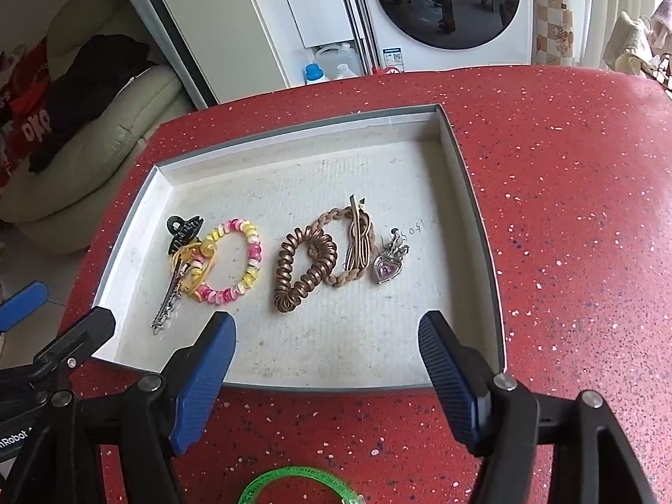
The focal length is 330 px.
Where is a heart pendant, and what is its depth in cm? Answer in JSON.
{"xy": [387, 264], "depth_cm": 20.2}
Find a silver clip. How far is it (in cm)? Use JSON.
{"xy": [169, 296], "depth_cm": 23.5}
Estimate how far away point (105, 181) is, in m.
0.823
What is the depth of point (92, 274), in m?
0.300
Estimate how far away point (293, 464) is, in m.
0.152
